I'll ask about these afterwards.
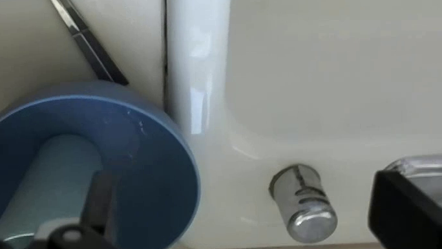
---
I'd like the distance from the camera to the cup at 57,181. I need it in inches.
Approximately 12.3 inches.
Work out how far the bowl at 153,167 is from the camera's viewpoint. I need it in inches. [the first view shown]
Approximately 15.4 inches.
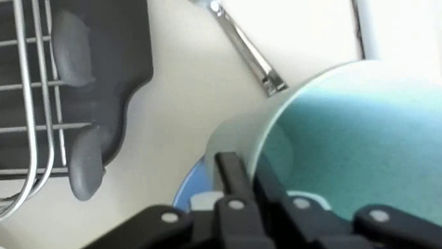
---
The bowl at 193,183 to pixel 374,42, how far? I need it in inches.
Approximately 6.2 inches.
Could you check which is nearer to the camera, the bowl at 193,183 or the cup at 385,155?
The cup.
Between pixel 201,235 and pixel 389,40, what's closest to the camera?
Pixel 201,235.
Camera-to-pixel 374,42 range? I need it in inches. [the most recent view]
Approximately 13.5 inches.
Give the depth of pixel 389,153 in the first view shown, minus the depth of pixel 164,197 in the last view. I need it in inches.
2.6 inches.
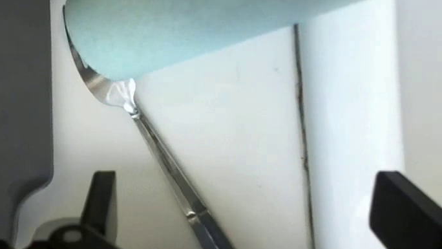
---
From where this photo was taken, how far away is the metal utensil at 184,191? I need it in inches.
Approximately 10.8 inches.
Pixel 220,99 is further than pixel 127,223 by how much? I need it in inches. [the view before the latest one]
Approximately 9.6 inches.
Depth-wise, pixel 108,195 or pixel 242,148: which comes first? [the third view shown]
Pixel 108,195.
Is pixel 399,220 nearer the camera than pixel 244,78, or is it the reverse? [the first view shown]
Pixel 399,220.
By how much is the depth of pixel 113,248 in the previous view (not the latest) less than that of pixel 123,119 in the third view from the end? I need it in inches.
10.8 inches.
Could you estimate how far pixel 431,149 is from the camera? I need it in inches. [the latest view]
Approximately 16.6 inches.
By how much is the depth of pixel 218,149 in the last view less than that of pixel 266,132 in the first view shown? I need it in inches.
5.5 inches.
